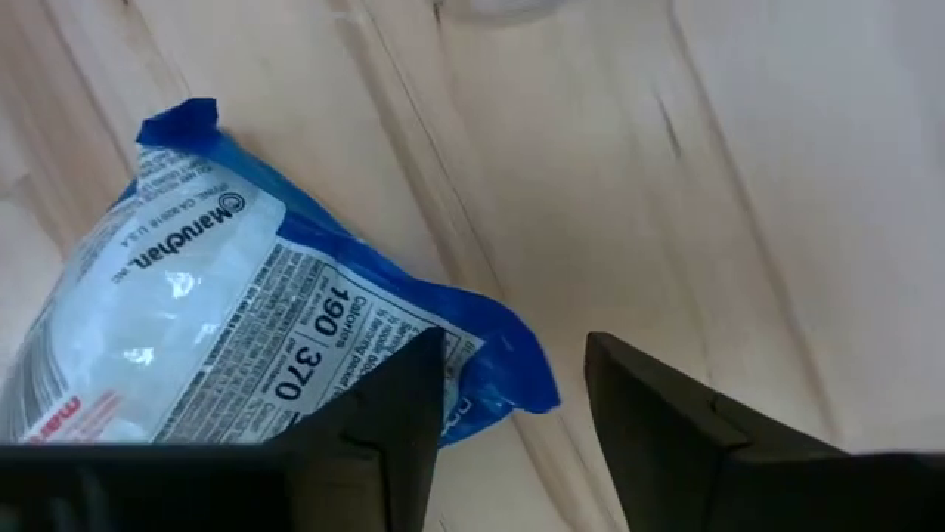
The blue ramen packet @ column 253, row 319 is located 0.06 metres from the end effector's fingertips.
